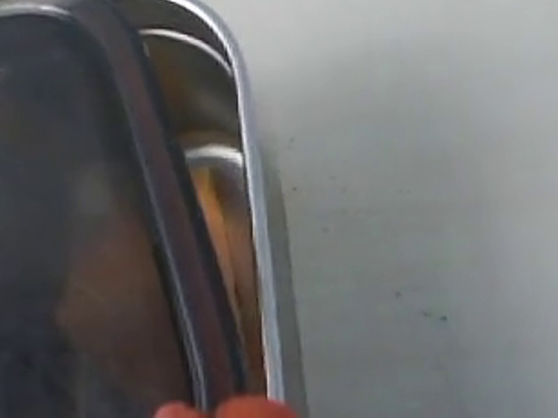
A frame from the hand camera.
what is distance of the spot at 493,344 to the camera About 22.4 cm.
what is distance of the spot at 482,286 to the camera About 23.0 cm.
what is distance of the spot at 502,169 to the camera About 24.0 cm.
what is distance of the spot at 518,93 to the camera About 24.7 cm.
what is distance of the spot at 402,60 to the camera About 26.3 cm.
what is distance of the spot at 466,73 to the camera About 25.5 cm.
